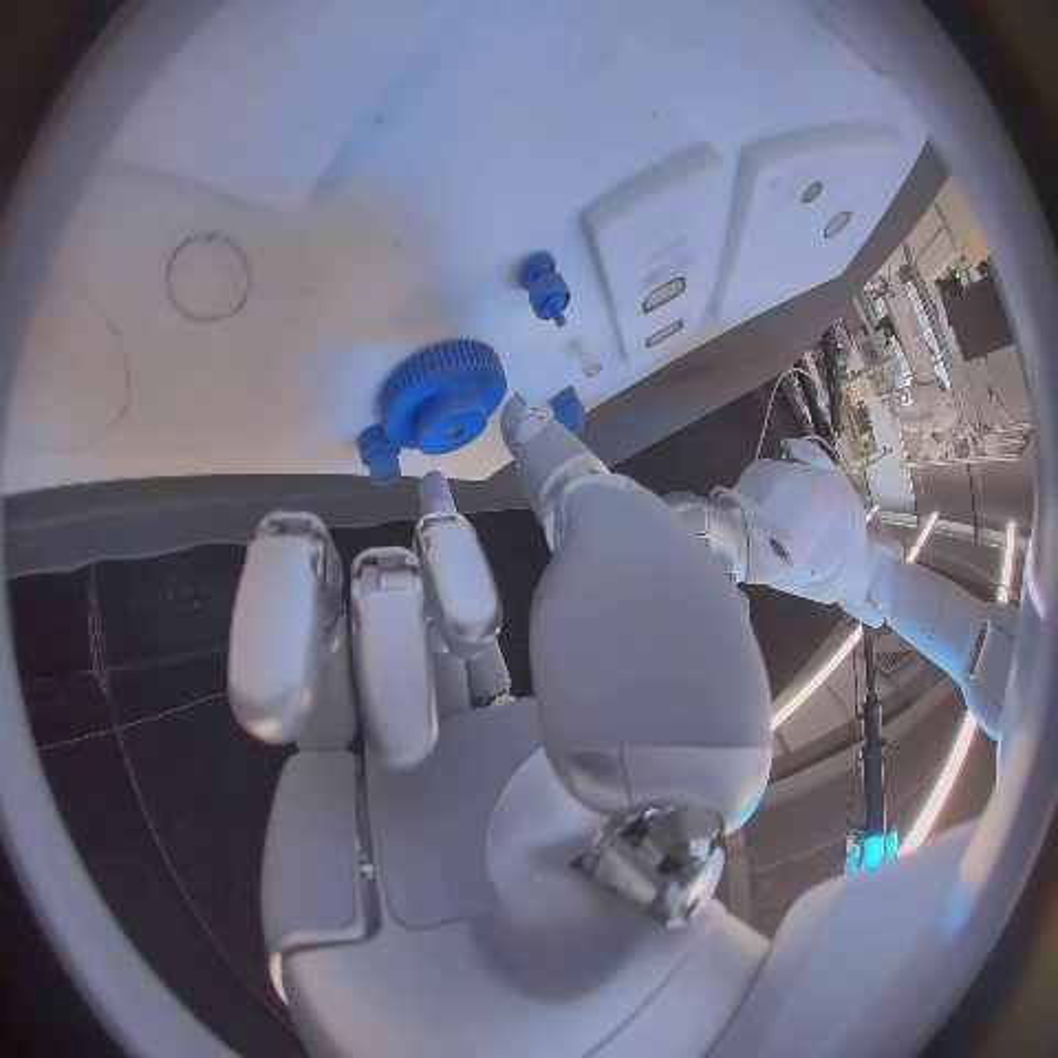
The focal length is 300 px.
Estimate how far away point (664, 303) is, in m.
0.120
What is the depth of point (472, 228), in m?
0.068
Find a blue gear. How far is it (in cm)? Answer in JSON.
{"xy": [441, 395], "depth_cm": 11.5}
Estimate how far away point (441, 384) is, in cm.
11.2
